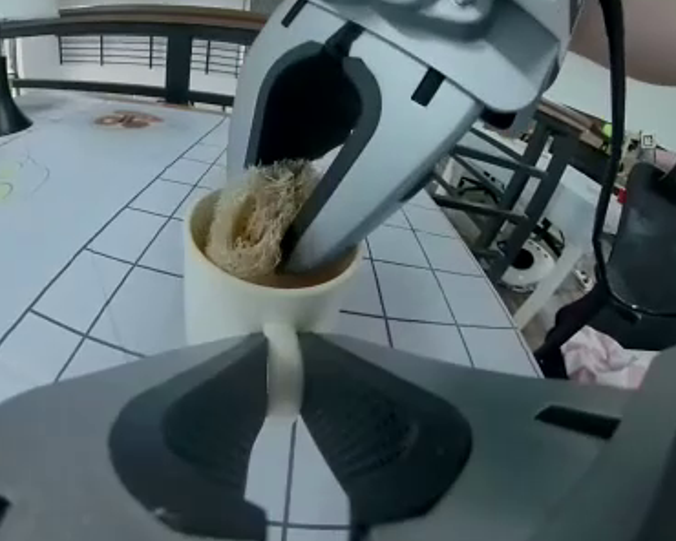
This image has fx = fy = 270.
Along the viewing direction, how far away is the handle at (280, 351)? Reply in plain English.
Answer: Looks like 110 millimeters.
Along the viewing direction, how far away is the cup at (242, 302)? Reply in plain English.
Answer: Looks like 110 millimeters.
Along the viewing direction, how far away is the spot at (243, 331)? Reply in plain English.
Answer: Looks like 116 millimeters.
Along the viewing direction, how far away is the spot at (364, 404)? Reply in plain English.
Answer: Looks like 80 millimeters.
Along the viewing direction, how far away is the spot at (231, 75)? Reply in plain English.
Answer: Looks like 4681 millimeters.
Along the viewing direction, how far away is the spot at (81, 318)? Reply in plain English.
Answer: Looks like 140 millimeters.
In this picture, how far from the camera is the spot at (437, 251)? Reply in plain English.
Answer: Approximately 329 millimeters.
